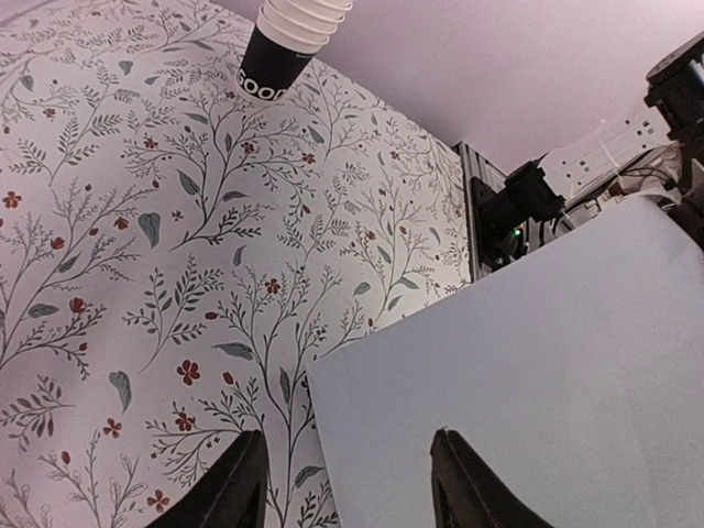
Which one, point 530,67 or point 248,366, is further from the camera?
point 530,67

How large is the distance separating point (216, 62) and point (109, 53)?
0.143 m

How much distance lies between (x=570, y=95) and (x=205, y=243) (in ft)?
2.354

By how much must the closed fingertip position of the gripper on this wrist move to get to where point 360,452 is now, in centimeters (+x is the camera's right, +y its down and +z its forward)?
(0.7, 7.9, 13.6)

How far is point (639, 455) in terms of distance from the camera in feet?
0.344

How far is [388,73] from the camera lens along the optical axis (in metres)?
0.627

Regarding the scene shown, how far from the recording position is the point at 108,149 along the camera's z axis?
283mm

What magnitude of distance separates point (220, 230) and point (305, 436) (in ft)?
0.603

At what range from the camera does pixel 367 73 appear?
630 mm

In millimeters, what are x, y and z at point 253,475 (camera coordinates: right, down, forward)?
(-25, 57, 85)

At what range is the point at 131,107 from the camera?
320 mm

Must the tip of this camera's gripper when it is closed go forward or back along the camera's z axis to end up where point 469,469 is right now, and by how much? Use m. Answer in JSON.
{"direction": "back", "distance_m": 0.023}

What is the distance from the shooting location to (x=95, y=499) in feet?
0.522

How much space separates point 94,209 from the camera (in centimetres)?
25.2

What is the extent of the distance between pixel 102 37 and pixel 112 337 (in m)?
0.379

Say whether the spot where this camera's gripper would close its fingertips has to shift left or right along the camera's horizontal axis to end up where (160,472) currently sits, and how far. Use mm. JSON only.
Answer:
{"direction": "left", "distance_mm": 121}

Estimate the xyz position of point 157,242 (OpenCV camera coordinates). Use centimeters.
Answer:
(-15.2, -1.3, 27.3)

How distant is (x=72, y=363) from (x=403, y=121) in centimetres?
58.8

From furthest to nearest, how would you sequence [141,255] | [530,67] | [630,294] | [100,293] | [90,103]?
[530,67] > [90,103] > [141,255] > [100,293] > [630,294]

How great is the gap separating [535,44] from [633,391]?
656mm

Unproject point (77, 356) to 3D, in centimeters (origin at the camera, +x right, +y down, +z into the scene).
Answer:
(-17.9, 6.5, 19.8)

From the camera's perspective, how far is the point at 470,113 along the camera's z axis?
0.679 m

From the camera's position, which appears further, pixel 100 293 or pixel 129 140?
pixel 129 140

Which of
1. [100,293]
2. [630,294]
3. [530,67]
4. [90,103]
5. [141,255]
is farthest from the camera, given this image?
[530,67]

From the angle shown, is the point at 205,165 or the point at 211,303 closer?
the point at 211,303

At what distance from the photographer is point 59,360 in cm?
18.9

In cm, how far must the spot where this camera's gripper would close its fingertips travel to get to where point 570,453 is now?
10.4
